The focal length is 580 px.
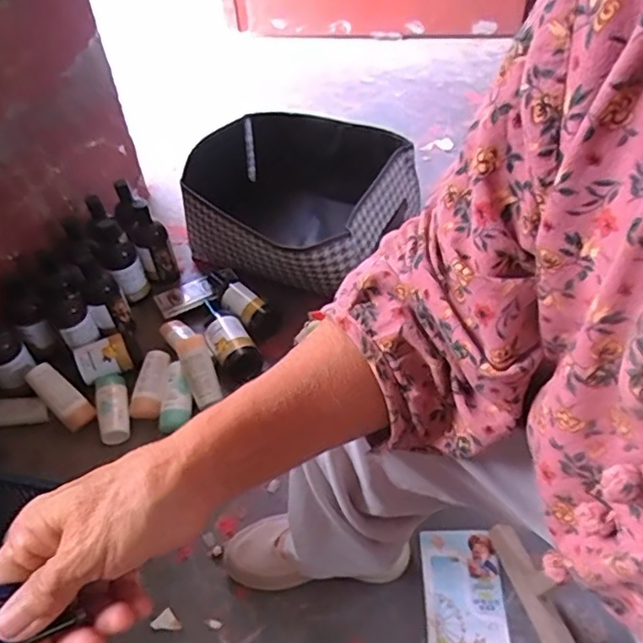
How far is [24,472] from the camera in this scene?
0.858 meters

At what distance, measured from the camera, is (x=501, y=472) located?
1.327 ft

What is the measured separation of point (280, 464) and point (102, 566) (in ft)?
0.343

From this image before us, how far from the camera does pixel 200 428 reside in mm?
298

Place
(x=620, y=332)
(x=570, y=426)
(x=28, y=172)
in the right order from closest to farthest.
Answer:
(x=620, y=332)
(x=570, y=426)
(x=28, y=172)

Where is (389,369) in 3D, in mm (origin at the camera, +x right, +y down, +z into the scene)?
(40, 28, 340)

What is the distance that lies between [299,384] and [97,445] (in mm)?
700

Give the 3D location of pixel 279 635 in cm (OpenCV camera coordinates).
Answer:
(-5.1, 38.1, 69.8)

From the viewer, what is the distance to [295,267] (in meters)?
1.009

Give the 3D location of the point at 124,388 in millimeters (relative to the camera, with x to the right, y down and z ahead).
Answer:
(-326, 111, 954)

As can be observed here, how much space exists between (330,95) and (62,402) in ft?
4.237

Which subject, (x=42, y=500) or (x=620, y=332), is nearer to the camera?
(x=620, y=332)

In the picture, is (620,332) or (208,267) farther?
(208,267)

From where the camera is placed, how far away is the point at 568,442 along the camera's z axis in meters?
0.272

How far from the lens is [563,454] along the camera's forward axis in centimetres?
27.9

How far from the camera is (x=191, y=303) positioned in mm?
1081

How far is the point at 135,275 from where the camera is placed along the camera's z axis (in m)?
1.086

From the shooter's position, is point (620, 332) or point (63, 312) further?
point (63, 312)

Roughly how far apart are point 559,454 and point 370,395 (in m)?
0.110

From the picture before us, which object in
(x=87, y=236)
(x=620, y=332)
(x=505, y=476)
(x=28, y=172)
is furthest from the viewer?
(x=87, y=236)

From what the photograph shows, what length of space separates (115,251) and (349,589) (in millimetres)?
722

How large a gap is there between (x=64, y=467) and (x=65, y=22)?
797 millimetres

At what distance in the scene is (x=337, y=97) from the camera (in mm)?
1784
